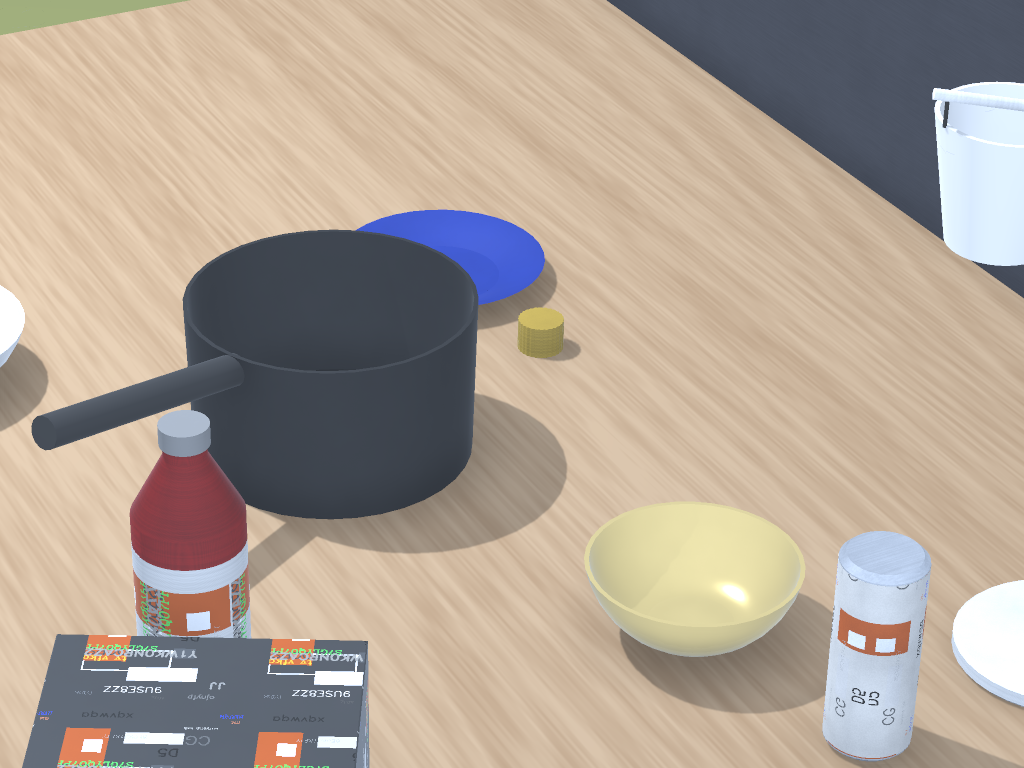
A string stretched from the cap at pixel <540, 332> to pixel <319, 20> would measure 2 ft.
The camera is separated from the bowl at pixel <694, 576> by 6 ft.
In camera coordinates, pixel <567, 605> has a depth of 6 ft.
